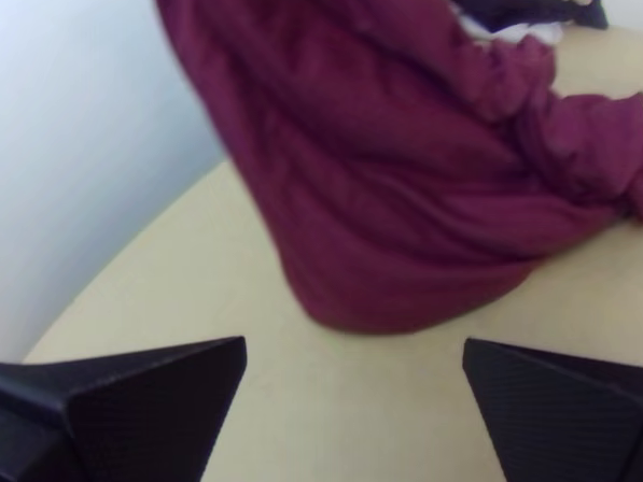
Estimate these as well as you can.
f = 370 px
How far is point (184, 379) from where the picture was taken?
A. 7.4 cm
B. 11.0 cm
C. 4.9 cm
A
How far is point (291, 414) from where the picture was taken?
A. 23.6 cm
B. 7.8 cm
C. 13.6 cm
A
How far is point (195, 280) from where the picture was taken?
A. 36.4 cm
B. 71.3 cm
A
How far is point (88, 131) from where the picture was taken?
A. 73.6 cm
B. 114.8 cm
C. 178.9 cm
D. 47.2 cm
D
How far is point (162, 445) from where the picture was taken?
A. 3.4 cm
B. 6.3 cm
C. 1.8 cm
B
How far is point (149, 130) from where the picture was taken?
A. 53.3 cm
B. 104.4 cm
A
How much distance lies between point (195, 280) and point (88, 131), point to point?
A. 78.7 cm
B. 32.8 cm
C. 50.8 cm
B
